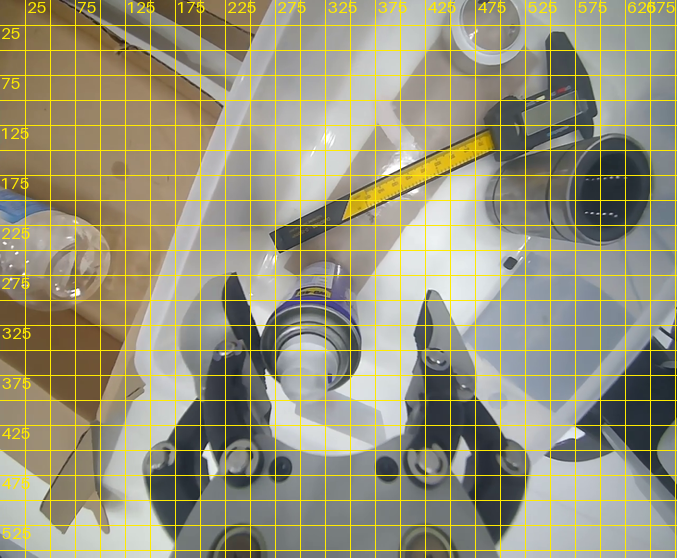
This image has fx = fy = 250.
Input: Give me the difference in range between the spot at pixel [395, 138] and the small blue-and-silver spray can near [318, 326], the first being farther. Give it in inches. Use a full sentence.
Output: The camera's distance to the spot at pixel [395, 138] is greater than its distance to the small blue-and-silver spray can near [318, 326] by 2.5 inches.
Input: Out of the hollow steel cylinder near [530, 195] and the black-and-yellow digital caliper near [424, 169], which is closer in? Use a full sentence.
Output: Checking the hollow steel cylinder near [530, 195] against the black-and-yellow digital caliper near [424, 169], the one with less depth is the hollow steel cylinder.
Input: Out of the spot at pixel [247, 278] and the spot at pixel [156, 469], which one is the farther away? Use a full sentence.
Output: Of the spot at pixel [247, 278] and the spot at pixel [156, 469], the one with the larger depth is the spot at pixel [247, 278].
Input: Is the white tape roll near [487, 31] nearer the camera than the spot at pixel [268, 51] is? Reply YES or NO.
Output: NO.
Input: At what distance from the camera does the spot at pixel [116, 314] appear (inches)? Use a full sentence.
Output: The camera depth at the spot at pixel [116, 314] is 8.2 inches.
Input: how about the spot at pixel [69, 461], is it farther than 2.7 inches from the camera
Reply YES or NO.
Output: YES.
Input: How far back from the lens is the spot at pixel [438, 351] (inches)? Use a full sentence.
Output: The spot at pixel [438, 351] has a depth from the camera of 3.7 inches.
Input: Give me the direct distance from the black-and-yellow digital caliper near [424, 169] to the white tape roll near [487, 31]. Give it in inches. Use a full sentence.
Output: A straight line from the black-and-yellow digital caliper near [424, 169] to the white tape roll near [487, 31] would be 3.7 inches long.
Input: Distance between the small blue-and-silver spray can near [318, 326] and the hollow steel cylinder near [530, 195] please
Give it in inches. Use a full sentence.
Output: Between the small blue-and-silver spray can near [318, 326] and the hollow steel cylinder near [530, 195], the distance is 5.2 inches.
